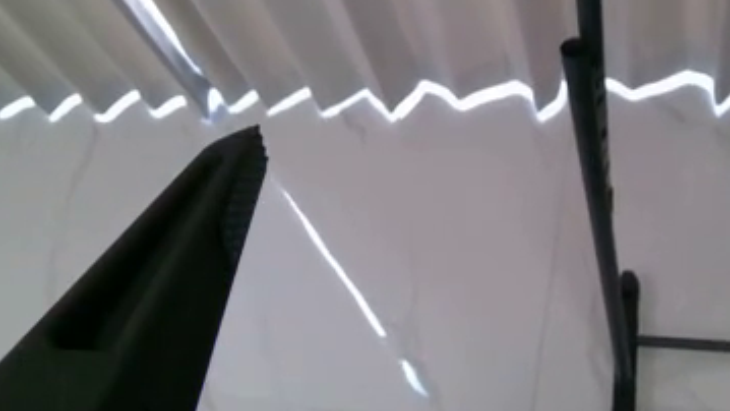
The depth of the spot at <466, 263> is 1.31 m.
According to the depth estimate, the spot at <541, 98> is 1.46 m from the camera.
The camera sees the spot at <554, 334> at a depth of 1.17 m.
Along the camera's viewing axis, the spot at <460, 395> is 1.17 m out.
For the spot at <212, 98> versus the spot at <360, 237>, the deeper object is the spot at <212, 98>.
